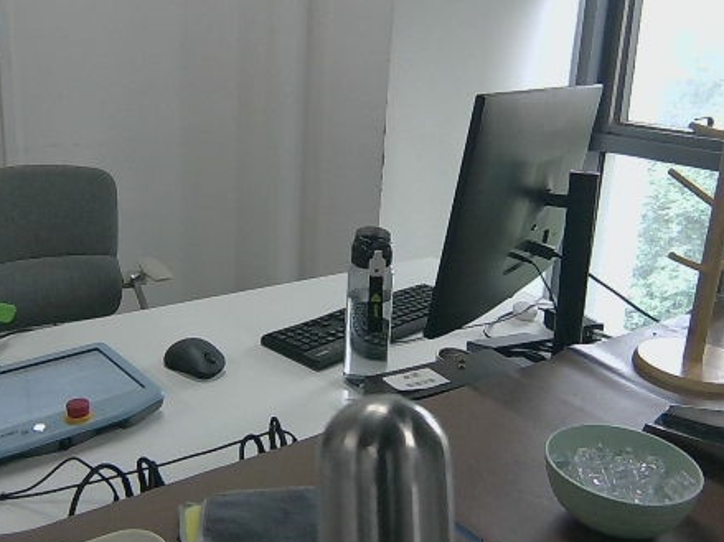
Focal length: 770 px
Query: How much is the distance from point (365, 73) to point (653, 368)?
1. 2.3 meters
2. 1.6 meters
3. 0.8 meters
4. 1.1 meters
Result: 2
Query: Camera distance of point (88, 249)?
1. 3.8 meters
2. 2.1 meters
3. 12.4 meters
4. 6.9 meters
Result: 2
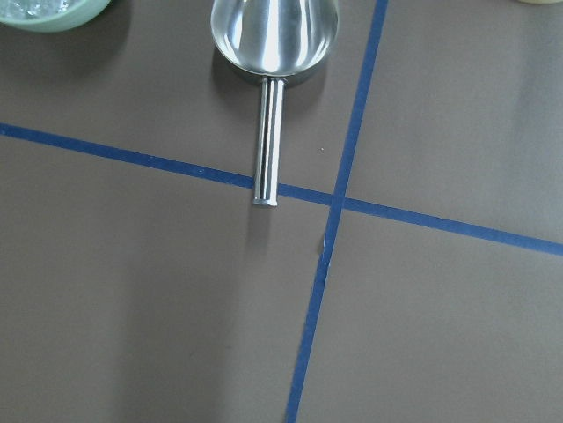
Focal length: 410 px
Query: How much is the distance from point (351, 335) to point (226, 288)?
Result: 0.1 meters
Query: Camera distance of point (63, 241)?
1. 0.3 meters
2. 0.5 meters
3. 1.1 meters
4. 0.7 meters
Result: 1
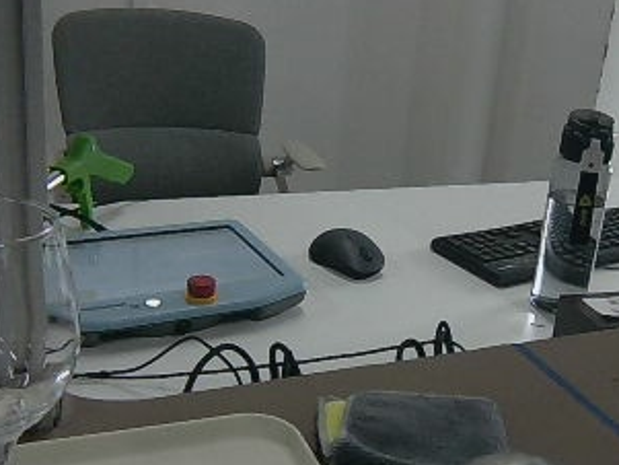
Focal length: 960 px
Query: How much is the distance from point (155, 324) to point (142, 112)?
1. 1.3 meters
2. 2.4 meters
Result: 1
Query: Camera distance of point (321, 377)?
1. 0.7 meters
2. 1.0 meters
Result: 1
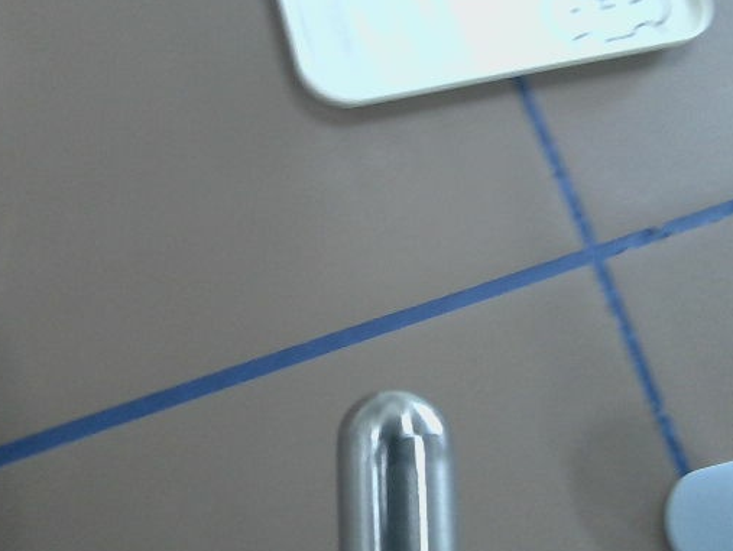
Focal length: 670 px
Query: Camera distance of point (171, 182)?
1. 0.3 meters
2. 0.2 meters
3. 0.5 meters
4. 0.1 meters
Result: 1
